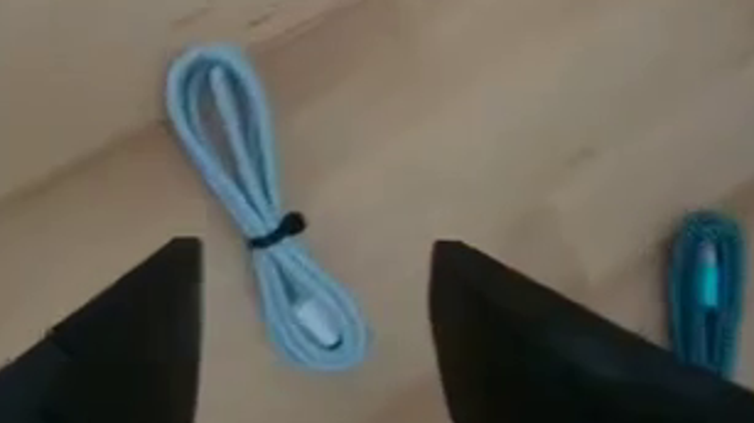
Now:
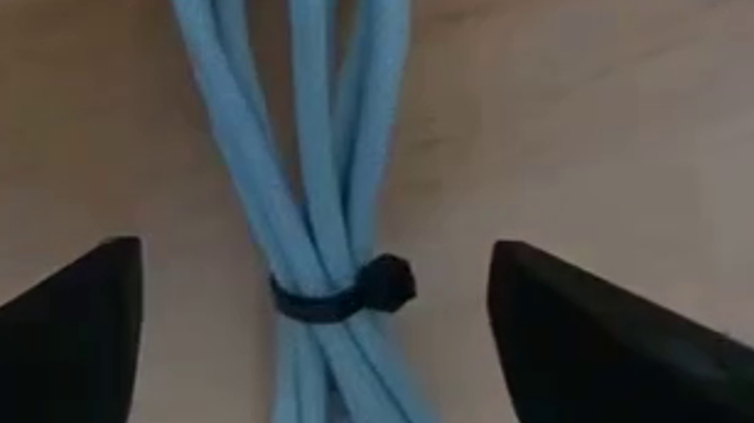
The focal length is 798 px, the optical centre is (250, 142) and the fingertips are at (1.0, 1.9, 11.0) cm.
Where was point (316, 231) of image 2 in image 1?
[258, 208]
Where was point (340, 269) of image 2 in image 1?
[271, 222]
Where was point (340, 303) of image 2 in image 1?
[275, 236]
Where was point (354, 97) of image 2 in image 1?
[258, 151]
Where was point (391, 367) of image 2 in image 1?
[310, 262]
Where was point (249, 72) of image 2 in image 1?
[212, 150]
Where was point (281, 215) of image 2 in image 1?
[241, 205]
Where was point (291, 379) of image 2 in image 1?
[265, 279]
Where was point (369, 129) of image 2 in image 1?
[267, 161]
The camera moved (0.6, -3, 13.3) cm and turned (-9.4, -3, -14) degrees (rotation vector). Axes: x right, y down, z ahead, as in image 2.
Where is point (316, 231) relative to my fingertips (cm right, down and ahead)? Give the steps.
Match in image 1: (258, 208)
Lens distortion: small
With the camera's turn undone = (258, 208) rotated by (9.4, 3, 14) degrees = (299, 83)
Parallax in y = 83 − 231 = -148 px
Pixels from centre = 83 − 142 = -59 px
Depth = (focal length × move down − pixels from centre × move ahead) / parallax = (798 × (-3) − (-59) × 13.3) / (-148) = (-2394 − (-784.7)) / (-148) = -1609.3 / (-148) = 10.9 cm
Right of the camera = (x − centre x) × depth / focal length = (316 − 250) × 10.9 / 798 = 0.9 cm
Down from the camera = (y − centre y) × depth / focal length = (231 − 142) × 10.9 / 798 = 1.2 cm
From the fingertips = (right, down, depth) − fingertips = (0.9, 1.2, 10.9) − (1.0, 1.9, 11.0) = (-0.1, -0.7, -0.1) cm
If I closed now, would that point be between the fingertips? yes
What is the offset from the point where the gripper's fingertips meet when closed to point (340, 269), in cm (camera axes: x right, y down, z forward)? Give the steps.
Match in image 1: (271, 222)
Lens distortion: small
With the camera's turn undone = (271, 222) rotated by (9.4, 3, 14) degrees = (308, 100)
Parallax in y = 100 − 269 = -169 px
Pixels from centre = 100 − 142 = -42 px
Depth = (focal length × move down − pixels from centre × move ahead) / parallax = (798 × (-3) − (-42) × 13.3) / (-169) = (-2394 − (-558.6)) / (-169) = -1835.4 / (-169) = 10.9 cm
Right of the camera = (x − centre x) × depth / focal length = (340 − 250) × 10.9 / 798 = 1.2 cm
Down from the camera = (y − centre y) × depth / focal length = (269 − 142) × 10.9 / 798 = 1.7 cm
From the fingertips = (right, down, depth) − fingertips = (1.2, 1.7, 10.9) − (1.0, 1.9, 11.0) = (0.2, -0.2, -0.1) cm
If I closed now, would that point be between the fingertips? yes
